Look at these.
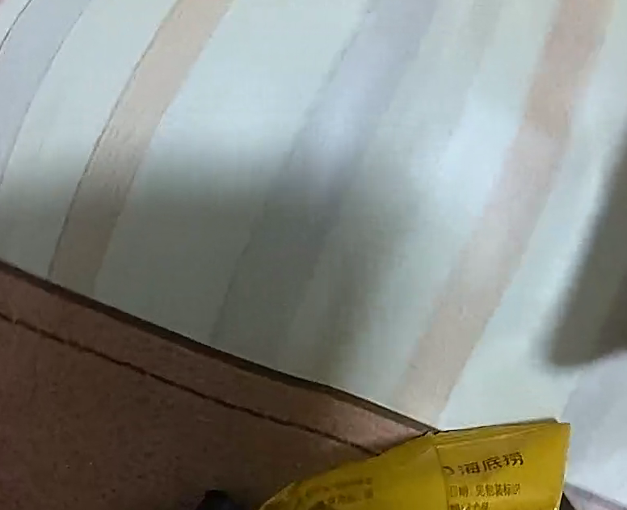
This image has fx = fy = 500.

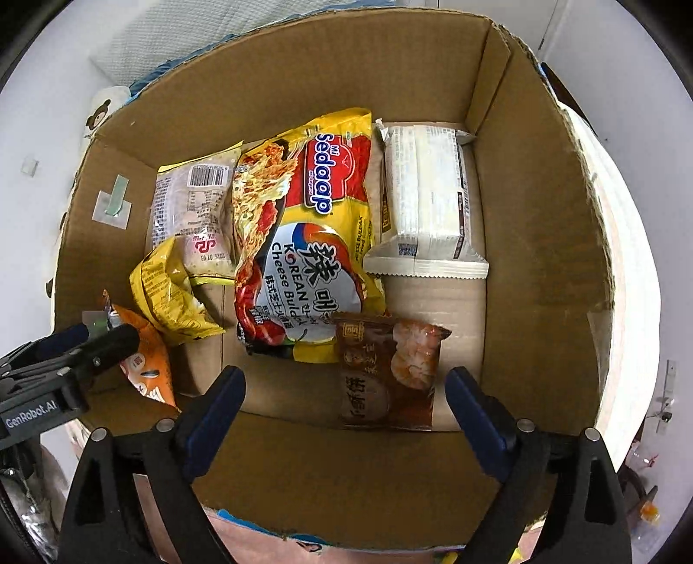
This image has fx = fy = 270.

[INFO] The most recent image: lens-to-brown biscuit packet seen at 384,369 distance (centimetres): 16.4
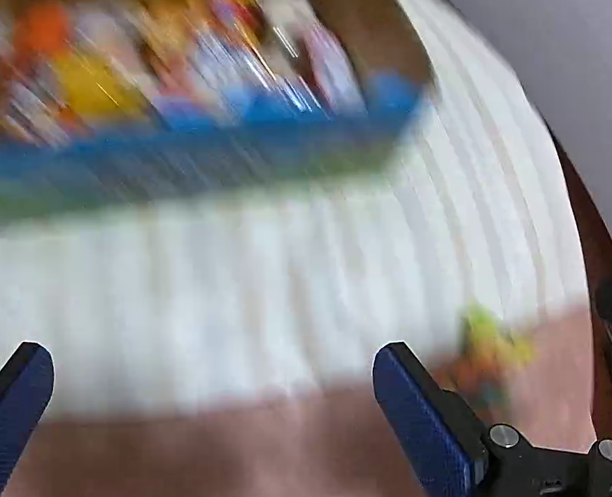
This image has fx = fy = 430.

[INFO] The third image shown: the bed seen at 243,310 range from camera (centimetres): 29.1
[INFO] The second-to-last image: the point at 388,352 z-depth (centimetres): 16.0
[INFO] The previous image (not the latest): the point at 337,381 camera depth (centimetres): 19.7
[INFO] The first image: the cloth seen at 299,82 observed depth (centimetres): 11.4
